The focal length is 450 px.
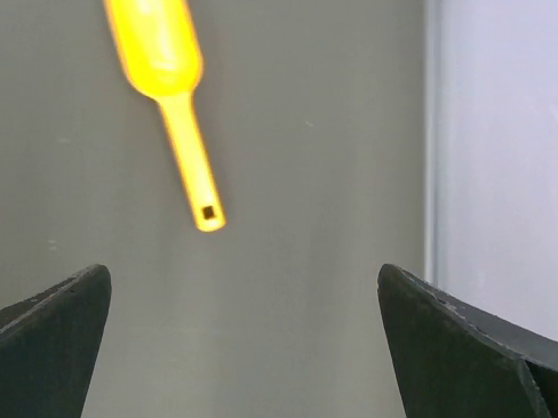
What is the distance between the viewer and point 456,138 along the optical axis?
0.489m

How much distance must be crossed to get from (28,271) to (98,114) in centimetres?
13.9

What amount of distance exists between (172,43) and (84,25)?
96mm

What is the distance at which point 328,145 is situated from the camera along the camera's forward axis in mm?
438

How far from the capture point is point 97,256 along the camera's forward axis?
35.4 centimetres

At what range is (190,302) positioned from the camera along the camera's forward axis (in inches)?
14.68

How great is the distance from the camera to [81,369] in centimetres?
12.1

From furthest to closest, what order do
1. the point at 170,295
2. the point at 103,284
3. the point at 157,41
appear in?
the point at 170,295
the point at 157,41
the point at 103,284

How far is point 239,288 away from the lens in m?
0.388

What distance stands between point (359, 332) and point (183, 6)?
0.325 m

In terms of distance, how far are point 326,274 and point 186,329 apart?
13.5 centimetres

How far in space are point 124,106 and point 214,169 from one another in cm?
9.4

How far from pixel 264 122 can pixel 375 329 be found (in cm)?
22.0

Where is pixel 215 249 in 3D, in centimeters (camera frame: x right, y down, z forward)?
(-5.5, 3.5, 38.6)

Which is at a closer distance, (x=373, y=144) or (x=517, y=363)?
(x=517, y=363)

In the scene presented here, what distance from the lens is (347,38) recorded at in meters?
0.463

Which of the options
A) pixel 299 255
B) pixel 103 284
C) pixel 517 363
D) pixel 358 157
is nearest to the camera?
pixel 517 363

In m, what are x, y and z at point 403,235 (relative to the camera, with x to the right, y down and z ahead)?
(0.122, 0.027, 0.450)

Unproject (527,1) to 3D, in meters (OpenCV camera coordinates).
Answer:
(0.231, -0.193, 0.424)

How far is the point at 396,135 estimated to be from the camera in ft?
1.526

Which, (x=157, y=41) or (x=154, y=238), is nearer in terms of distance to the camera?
(x=157, y=41)

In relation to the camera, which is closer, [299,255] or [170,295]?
[170,295]

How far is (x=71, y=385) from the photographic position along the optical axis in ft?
0.373
